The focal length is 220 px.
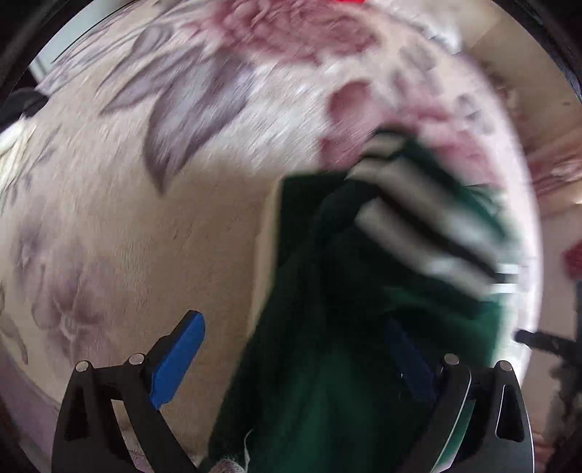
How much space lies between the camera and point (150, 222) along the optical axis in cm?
17.7

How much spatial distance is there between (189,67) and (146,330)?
1.034 ft

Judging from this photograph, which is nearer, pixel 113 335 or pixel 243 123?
pixel 113 335

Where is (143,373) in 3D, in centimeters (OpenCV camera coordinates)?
(-5.5, 4.5, 6.0)

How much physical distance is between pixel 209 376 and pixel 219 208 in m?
0.152

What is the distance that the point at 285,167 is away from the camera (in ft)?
0.705

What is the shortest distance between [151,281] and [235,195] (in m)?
0.109

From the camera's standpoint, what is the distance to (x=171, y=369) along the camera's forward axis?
7.4 centimetres

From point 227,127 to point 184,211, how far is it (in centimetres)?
9.9

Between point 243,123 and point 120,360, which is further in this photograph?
point 243,123

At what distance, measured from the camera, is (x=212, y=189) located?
7.68 inches

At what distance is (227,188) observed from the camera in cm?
19.9

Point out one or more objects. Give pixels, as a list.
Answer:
- green garment (327, 327)

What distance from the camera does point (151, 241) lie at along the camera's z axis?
0.175 m

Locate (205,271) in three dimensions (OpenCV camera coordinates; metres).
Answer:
(-0.076, 0.019, 0.184)

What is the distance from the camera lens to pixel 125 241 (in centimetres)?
16.8

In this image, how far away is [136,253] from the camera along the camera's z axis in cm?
17.0
